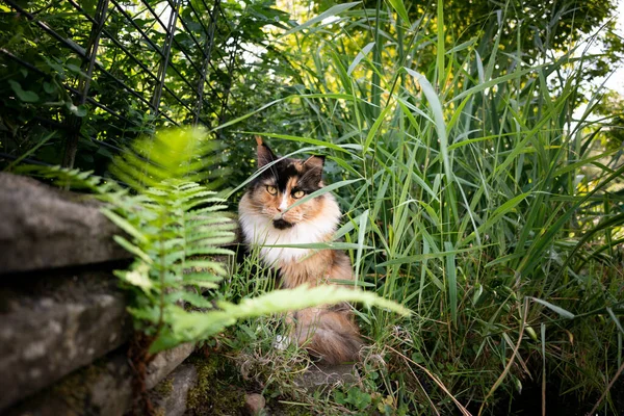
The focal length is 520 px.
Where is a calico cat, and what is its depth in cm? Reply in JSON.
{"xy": [301, 262], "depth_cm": 109.4}
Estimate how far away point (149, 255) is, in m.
0.581
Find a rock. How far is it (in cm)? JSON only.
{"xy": [327, 377], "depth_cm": 90.9}
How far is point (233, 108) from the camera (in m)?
1.517
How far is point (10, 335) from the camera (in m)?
0.462
